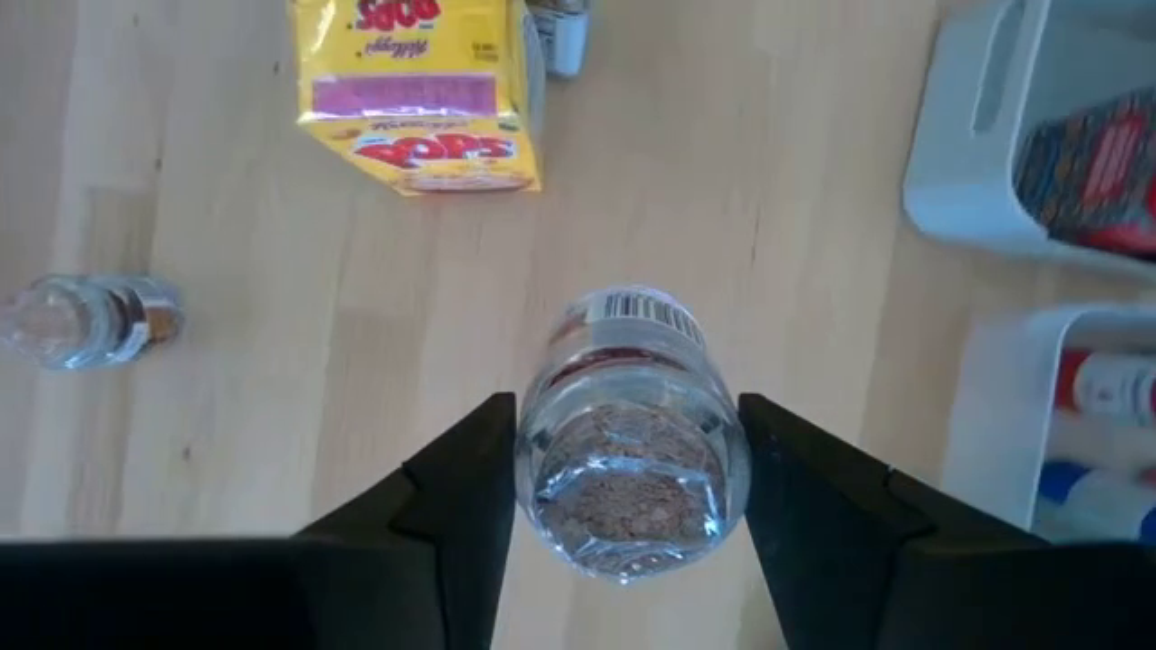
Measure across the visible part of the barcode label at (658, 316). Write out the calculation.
Real size ≈ 2.2 cm
Edges: (593, 303), (694, 324)
Size in the image = √((694 − 593)² + (324 − 303)²) = 103 px
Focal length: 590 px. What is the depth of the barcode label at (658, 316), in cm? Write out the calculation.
Depth = focal length × real size / size in the image = 590 × 2.2 / 103 = 12.6 cm
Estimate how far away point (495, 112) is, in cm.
17.5
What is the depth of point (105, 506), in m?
0.297
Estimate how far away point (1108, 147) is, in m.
0.260
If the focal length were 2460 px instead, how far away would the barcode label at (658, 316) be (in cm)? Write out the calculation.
Depth = focal length × real size / size in the image = 2460 × 2.2 / 103 = 52.5 cm
